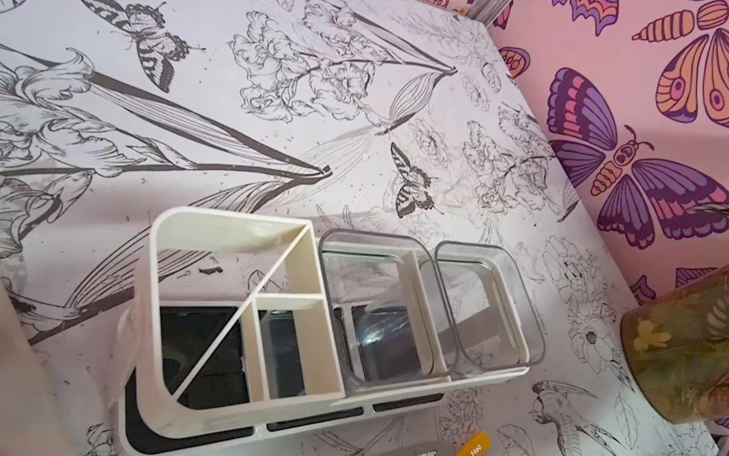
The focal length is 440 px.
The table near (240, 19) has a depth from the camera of 44.4 centimeters.
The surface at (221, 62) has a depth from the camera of 40.1 centimeters.
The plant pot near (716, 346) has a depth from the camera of 46.8 centimeters.
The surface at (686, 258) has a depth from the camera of 61.5 centimeters.
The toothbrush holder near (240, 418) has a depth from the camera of 16.4 centimeters.
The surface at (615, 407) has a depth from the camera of 47.9 centimeters.
